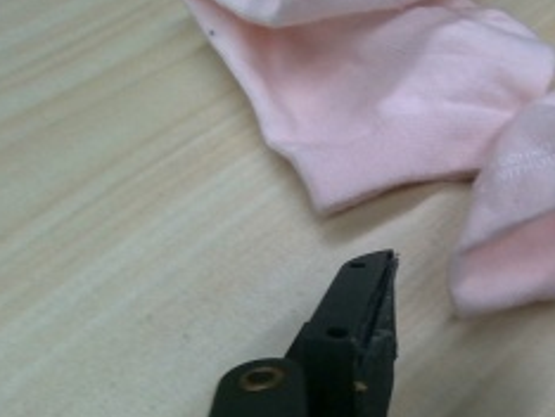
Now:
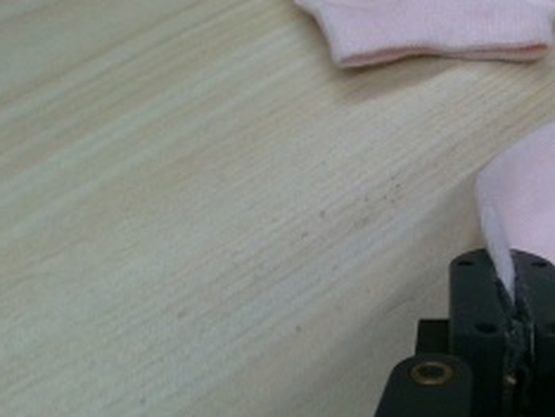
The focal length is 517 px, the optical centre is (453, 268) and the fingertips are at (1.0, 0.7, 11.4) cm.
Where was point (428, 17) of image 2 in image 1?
[407, 149]
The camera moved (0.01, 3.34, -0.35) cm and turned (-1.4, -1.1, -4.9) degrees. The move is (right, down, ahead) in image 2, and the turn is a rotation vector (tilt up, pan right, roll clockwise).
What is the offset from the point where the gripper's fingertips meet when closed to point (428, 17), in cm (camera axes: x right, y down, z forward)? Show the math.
Same point in image 1: (407, 149)
Lens distortion: small
With the camera's turn undone = (407, 149) rotated by (1.4, 1.1, 4.9) degrees = (428, 133)
Parallax in y = 133 - 17 = 116 px
Pixels from centre = 133 - 268 = -135 px
Depth = (focal length · move down - pixels from centre · move ahead) / parallax = (517 · 3.34 - (-135) · (-0.35)) / 116 = (1726.78 - 47.25) / 116 = 1679.53 / 116 = 14.5 cm
Right of the camera = (x - centre x) · depth / focal length = (428 - 453) · 14.5 / 517 = -0.7 cm
Down from the camera = (y - centre y) · depth / focal length = (17 - 268) · 14.5 / 517 = -7.0 cm
From the fingertips = (right, down, depth) - fingertips = (-0.7, -7.0, 14.5) - (1.0, 0.7, 11.4) = (-1.7, -7.7, 3.1) cm
Between the fingers? no
